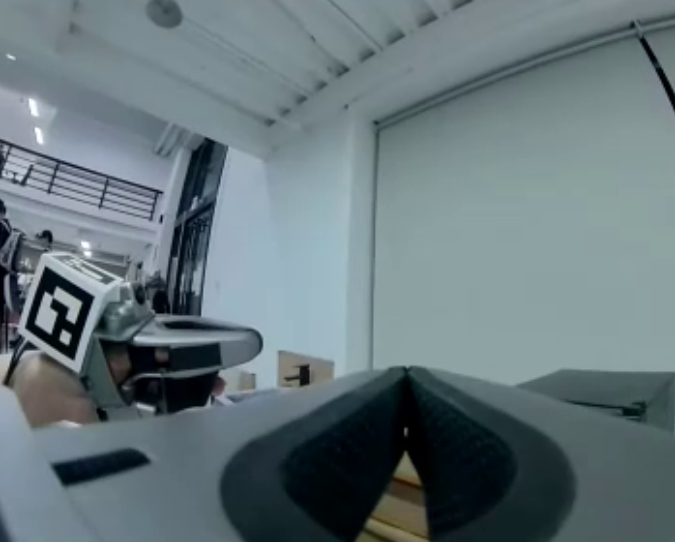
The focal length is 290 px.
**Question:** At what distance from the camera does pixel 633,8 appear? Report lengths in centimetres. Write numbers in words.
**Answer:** fifty-eight centimetres

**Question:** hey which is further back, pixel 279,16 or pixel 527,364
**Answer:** pixel 279,16

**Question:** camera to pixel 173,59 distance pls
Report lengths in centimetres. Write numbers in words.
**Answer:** one hundred eighty-two centimetres

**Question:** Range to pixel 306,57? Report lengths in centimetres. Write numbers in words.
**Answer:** one hundred seventy-eight centimetres

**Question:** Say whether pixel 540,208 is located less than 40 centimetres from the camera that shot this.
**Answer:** no

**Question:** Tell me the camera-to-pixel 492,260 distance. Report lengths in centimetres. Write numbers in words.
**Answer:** one hundred twenty-seven centimetres

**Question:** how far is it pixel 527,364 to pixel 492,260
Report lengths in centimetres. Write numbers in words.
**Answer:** fifty-one centimetres

